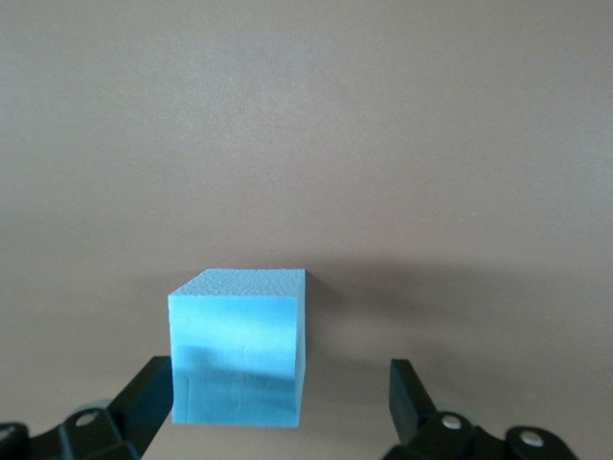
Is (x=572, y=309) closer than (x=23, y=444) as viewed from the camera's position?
No

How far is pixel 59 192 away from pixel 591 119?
315mm

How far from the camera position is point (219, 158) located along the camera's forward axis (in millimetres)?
219

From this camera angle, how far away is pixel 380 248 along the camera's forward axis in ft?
0.719

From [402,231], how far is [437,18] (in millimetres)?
121

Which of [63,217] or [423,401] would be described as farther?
[63,217]

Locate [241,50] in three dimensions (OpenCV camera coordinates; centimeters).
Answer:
(-3.9, -10.4, 21.2)

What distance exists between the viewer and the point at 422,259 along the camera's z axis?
0.717 feet

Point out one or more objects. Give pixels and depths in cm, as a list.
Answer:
- small sky-blue matte cube (239, 350): 15.6 cm

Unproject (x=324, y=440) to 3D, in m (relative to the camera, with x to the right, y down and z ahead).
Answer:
(0.010, 0.132, 0.232)

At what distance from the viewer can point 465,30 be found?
20.5cm

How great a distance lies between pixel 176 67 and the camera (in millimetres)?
215

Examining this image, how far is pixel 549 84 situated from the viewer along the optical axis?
0.675 feet

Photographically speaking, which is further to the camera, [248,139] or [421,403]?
[248,139]

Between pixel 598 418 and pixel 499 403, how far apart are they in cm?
5.9

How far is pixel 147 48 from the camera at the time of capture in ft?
0.705

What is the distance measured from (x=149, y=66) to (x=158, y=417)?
0.616ft

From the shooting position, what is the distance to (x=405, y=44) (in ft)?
0.681
